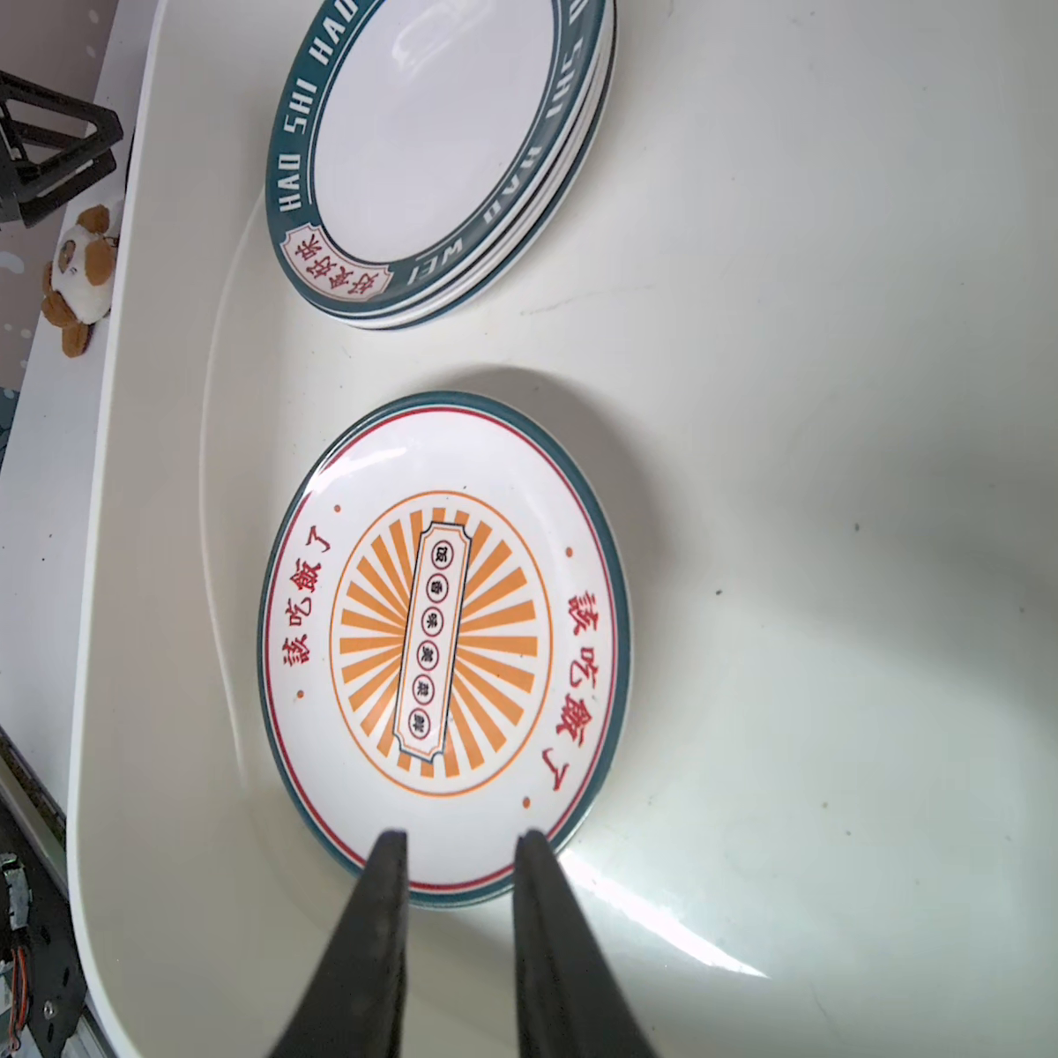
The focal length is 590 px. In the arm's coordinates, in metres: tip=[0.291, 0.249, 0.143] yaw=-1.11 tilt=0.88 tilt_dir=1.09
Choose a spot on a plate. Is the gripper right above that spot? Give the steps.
Plate: pixel (441, 633)
Spot straight below the gripper: (670, 754)
Gap right in the image ~ -0.084 m
Gap up in the image ~ 0.037 m
Image right, in the arm's axes = (cos(yaw), sin(yaw)) = (cos(-1.11), sin(-1.11)) = (0.445, -0.896)
Image up, in the arm's axes = (-sin(yaw), cos(yaw)) = (0.896, 0.445)
Move = gap right * image right + gap up * image up = -0.084 * (0.445, -0.896) + 0.037 * (0.896, 0.445) = (-0.004, 0.092) m
New position = tip + move = (0.291, 0.249) + (-0.004, 0.092) = (0.287, 0.341) m
Length of the move = sqrt((-0.004)**2 + 0.092**2) = 0.092 m
Lined up (within 0.02 m)? 0.092 >= 0.02, so no
